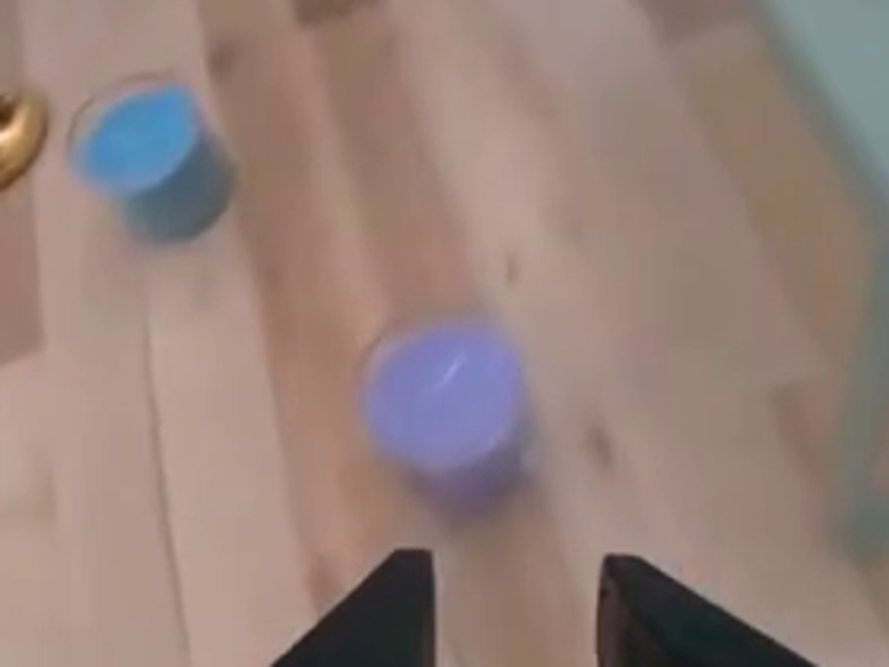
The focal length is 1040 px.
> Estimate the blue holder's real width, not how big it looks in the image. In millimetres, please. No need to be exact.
46
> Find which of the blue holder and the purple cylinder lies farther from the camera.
blue holder
